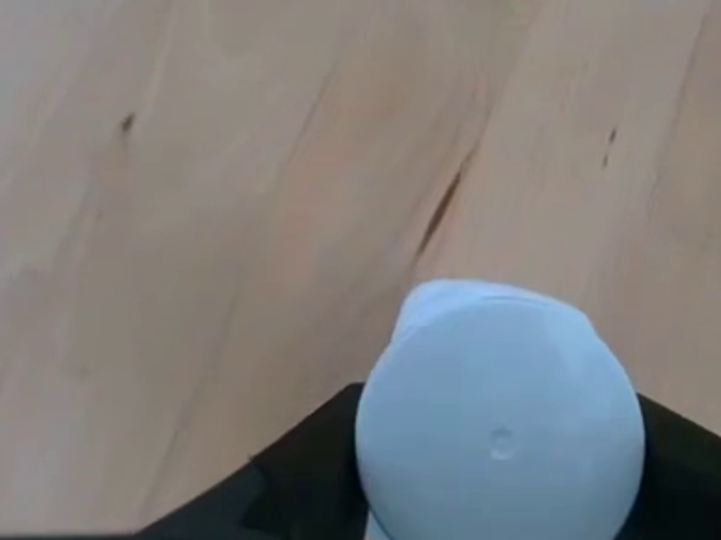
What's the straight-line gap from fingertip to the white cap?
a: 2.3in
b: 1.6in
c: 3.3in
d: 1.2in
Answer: d: 1.2in
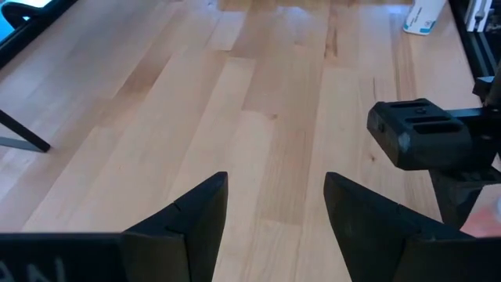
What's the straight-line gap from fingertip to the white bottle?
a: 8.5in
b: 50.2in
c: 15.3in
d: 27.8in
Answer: c: 15.3in
